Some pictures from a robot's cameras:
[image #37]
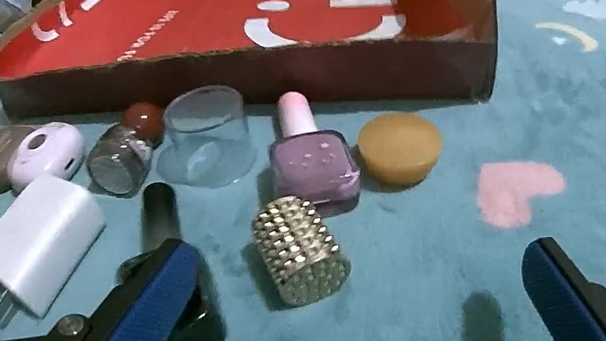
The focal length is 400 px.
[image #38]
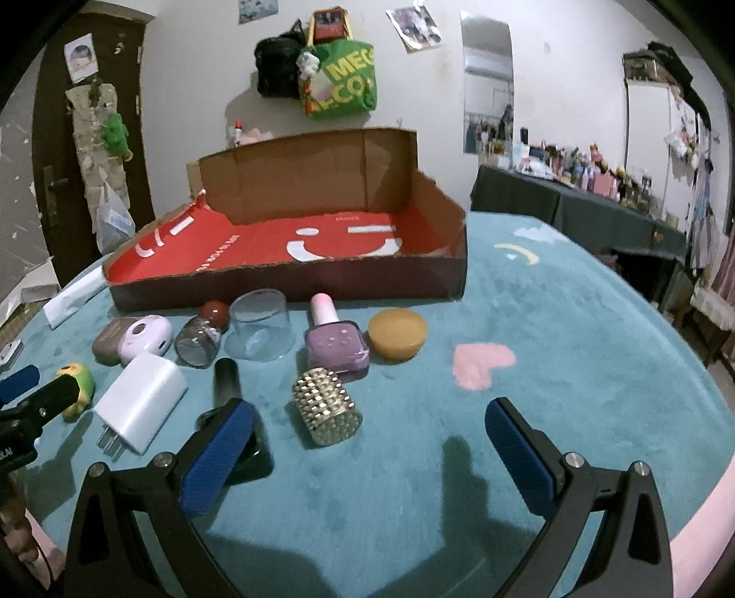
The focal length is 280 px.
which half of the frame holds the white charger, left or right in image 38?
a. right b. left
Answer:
b
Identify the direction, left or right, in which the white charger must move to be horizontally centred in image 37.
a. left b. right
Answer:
b
